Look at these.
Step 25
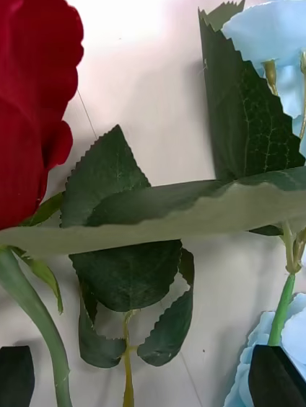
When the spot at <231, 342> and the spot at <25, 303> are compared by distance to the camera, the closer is the spot at <25, 303>.
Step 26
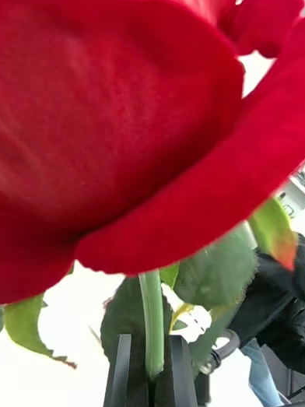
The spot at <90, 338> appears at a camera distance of 63.1 centimetres.
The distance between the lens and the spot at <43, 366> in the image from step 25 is 10.8 centimetres.
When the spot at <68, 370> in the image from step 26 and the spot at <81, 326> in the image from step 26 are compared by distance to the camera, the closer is the spot at <68, 370> in the image from step 26.
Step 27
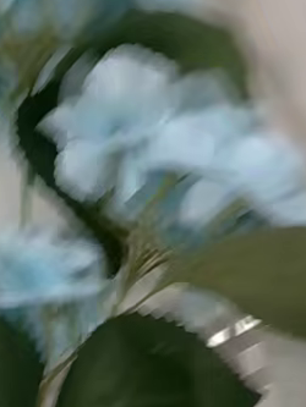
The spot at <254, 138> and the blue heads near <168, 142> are 3.4 centimetres apart.
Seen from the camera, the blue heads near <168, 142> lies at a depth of 19.2 centimetres.
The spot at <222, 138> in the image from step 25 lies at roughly 13.2 centimetres from the camera.
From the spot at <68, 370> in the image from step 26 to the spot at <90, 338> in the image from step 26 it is 9.1 centimetres.
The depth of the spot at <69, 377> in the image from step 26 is 53.6 centimetres.
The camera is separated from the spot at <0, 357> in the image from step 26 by 48.0 centimetres.
